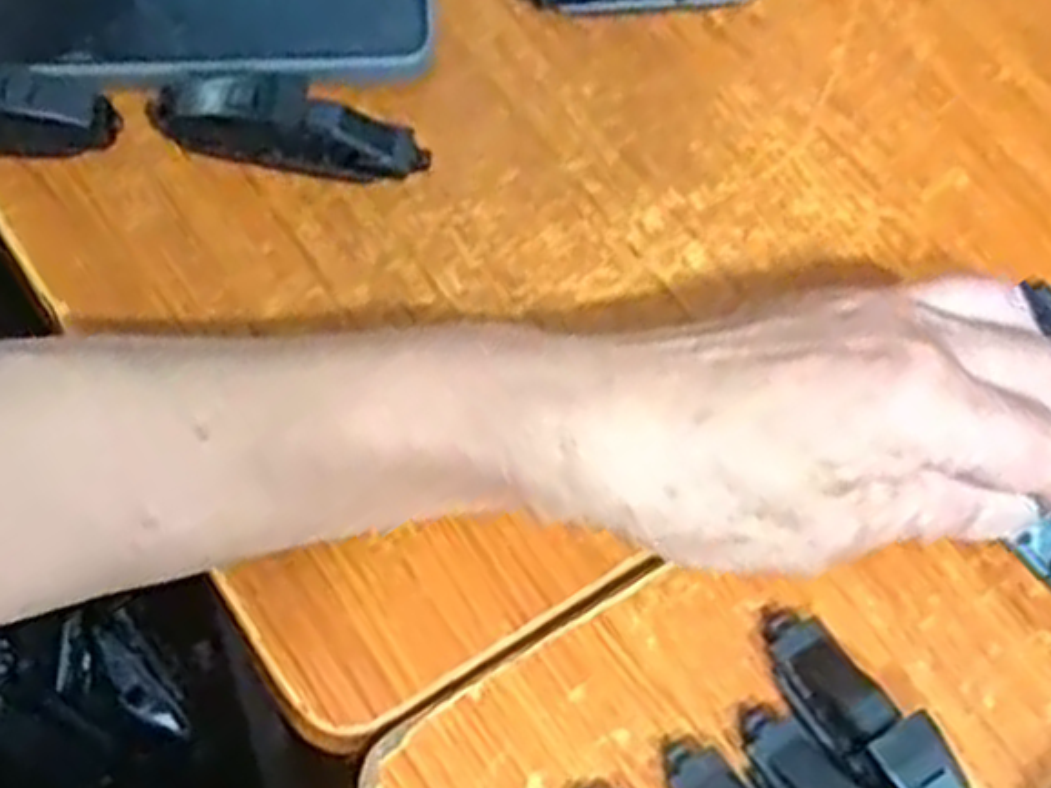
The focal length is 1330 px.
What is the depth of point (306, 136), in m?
0.39
